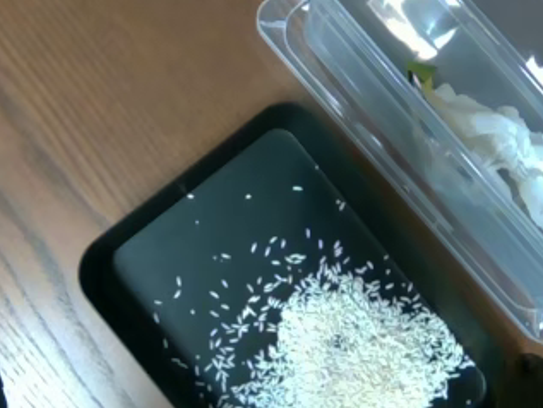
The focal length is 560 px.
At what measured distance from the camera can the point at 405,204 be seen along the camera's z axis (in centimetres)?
41.2

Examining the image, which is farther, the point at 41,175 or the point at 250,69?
the point at 250,69

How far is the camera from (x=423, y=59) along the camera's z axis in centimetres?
42.0

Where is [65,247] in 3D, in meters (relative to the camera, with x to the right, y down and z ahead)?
(-0.142, 0.030, 0.379)

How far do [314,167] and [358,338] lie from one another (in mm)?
126

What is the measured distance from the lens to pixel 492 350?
41.5cm

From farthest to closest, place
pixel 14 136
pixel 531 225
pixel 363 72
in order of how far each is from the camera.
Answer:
1. pixel 14 136
2. pixel 363 72
3. pixel 531 225

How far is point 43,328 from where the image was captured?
0.37 metres

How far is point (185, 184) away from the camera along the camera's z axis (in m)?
0.39

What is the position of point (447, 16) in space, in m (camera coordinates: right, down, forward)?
(0.134, -0.143, 0.424)

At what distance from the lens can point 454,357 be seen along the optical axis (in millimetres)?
411

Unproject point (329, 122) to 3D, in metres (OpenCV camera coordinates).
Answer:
(0.042, -0.060, 0.411)

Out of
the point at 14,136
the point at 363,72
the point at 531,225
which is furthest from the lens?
the point at 14,136

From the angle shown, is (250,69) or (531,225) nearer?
(531,225)

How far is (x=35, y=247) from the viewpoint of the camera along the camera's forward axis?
14.81 inches

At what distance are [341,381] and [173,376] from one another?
0.381ft

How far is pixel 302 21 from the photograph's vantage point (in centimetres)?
41.3

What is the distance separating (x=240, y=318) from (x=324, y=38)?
0.654 feet

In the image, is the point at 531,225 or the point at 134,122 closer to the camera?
the point at 531,225

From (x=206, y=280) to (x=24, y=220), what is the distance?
0.13 m

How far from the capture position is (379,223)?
1.344 feet

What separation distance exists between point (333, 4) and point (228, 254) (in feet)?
0.59

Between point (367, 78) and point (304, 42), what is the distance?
80 mm
